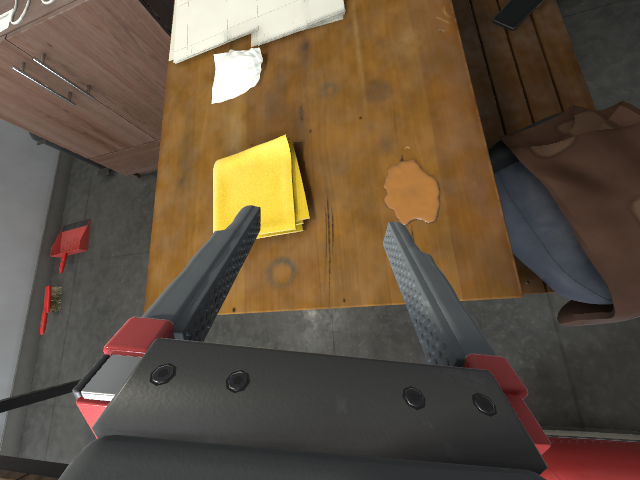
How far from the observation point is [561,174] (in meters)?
0.474

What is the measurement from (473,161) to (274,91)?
1.236 feet

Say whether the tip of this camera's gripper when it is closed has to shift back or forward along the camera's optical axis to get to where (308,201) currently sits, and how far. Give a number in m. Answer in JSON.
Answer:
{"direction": "forward", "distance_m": 0.261}

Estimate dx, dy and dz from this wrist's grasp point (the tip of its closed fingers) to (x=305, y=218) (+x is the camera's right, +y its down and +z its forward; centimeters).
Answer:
(-2.5, -2.5, 24.0)

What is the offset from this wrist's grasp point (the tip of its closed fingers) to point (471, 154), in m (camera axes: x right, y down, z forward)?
(0.217, -0.114, 0.206)

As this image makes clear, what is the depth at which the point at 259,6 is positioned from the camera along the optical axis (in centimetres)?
55.4

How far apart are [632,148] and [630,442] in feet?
2.765

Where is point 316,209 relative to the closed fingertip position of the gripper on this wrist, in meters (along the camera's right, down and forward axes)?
(-0.008, -0.041, 0.254)

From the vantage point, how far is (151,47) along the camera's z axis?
0.809 m

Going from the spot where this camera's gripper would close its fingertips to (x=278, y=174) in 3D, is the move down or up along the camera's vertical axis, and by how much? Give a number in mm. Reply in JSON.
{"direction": "up", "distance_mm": 100}

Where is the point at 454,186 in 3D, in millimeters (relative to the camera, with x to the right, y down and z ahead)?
(193, -77, 371)

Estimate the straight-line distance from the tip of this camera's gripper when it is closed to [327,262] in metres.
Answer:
0.235

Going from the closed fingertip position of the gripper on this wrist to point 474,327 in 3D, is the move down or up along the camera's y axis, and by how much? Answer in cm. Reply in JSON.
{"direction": "down", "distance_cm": 3.9}

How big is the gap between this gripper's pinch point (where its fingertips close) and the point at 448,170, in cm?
29.5

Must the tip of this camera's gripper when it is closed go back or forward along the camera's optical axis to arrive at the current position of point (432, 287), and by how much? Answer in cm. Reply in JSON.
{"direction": "back", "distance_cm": 6.2}

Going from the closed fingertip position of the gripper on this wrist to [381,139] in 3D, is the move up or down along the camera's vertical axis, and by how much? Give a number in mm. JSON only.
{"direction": "up", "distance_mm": 153}

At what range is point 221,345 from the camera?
2.37 inches

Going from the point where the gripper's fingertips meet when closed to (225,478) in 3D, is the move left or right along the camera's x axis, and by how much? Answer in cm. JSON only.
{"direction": "left", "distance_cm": 1.7}

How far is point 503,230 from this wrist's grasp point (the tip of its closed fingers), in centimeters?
29.7

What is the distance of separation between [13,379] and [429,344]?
2323mm
